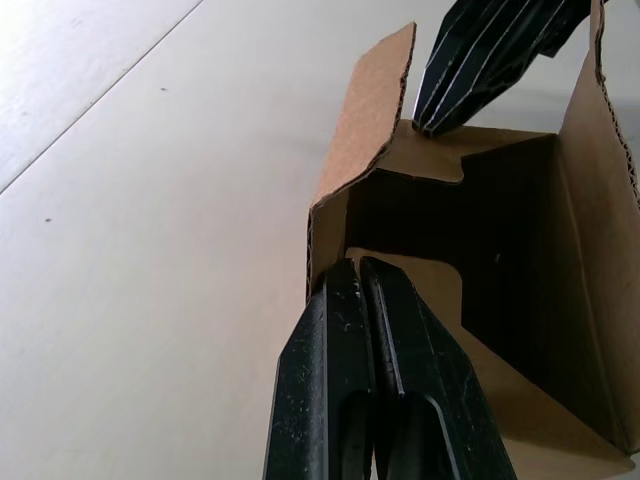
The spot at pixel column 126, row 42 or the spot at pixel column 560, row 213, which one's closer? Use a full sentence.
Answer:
From the camera's viewpoint, the closer of the spot at pixel column 560, row 213 and the spot at pixel column 126, row 42 is the spot at pixel column 560, row 213.
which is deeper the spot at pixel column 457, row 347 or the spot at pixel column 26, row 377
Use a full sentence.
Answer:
Between the spot at pixel column 457, row 347 and the spot at pixel column 26, row 377, the more distant from the lens is the spot at pixel column 26, row 377.
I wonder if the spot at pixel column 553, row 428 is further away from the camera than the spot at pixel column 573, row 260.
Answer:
No.
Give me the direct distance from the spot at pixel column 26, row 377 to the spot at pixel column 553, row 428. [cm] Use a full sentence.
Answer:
The real-world distance between the spot at pixel column 26, row 377 and the spot at pixel column 553, row 428 is approximately 16.8 centimetres.
